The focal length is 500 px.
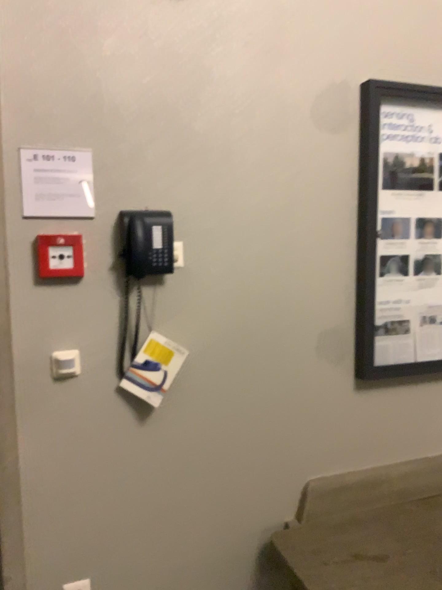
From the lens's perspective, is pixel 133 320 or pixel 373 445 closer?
pixel 133 320

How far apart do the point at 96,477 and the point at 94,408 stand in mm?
239

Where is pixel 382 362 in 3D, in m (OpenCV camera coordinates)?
(0.66, 0.30, 2.03)

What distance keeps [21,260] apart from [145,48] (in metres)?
0.79

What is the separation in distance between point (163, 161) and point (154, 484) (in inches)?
44.1

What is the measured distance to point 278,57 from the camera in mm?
1771

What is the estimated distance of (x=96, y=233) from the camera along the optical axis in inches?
63.6

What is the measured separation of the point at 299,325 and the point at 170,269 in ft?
1.81

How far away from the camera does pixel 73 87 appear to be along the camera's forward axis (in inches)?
61.2

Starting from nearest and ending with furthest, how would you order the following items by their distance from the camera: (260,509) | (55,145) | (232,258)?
1. (55,145)
2. (232,258)
3. (260,509)

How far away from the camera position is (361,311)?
191 cm

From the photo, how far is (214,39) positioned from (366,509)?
6.07 ft

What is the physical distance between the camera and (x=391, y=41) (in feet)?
6.31

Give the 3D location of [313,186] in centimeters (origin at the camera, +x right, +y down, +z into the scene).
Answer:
(35, -38, 186)

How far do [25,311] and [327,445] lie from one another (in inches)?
49.1

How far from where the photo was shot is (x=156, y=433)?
1735mm

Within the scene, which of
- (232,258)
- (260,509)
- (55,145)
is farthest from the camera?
(260,509)

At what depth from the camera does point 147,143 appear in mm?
1647

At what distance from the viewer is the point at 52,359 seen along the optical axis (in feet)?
5.22

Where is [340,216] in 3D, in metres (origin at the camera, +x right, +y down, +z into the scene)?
(0.46, -0.27, 1.90)

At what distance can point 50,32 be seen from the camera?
59.9 inches

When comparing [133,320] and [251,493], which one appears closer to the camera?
[133,320]
